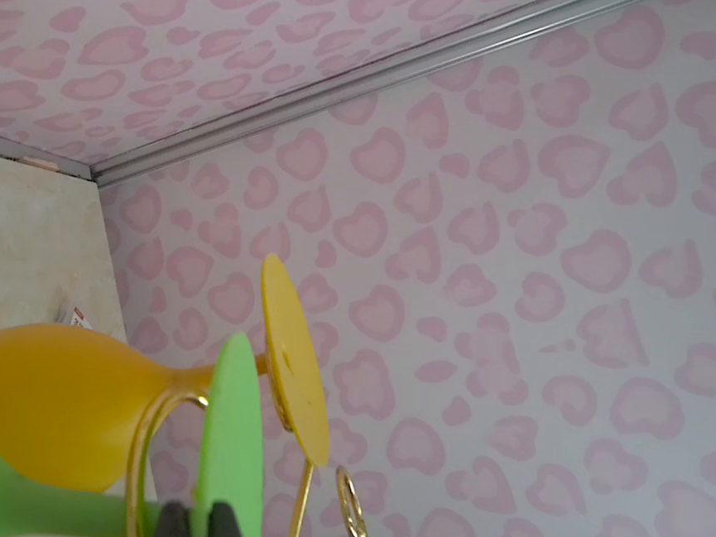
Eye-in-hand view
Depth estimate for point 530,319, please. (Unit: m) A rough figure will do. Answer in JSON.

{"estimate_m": 0.80}

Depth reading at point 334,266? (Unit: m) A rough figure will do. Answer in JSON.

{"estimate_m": 0.81}

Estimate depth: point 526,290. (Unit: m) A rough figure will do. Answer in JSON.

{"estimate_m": 0.80}

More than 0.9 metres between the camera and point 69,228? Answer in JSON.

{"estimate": false}

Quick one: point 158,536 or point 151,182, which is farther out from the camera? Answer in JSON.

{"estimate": "point 151,182"}

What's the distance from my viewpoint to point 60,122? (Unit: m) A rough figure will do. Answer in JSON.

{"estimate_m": 0.60}

